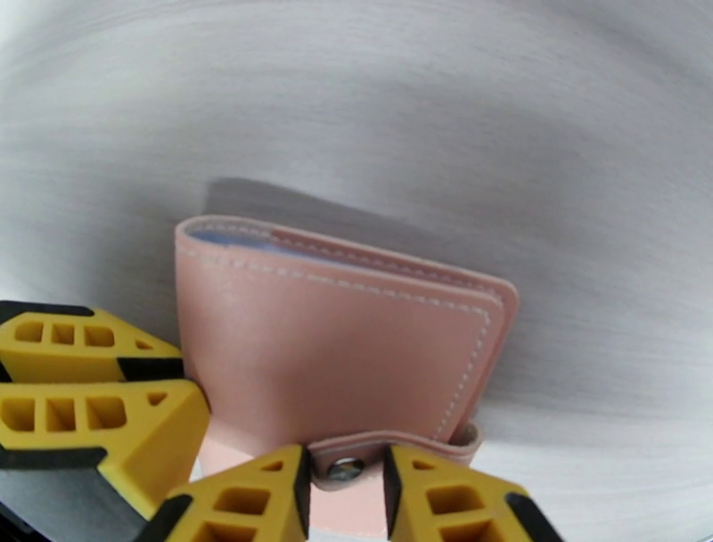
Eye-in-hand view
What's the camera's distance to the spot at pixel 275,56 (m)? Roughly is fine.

0.07 metres

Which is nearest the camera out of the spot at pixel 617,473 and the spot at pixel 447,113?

the spot at pixel 447,113

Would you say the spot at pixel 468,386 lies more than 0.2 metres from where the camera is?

no

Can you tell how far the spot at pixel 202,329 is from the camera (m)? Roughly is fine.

0.08 metres

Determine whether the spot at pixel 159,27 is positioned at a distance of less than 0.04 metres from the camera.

no

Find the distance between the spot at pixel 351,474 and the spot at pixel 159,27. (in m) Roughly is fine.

0.13 metres

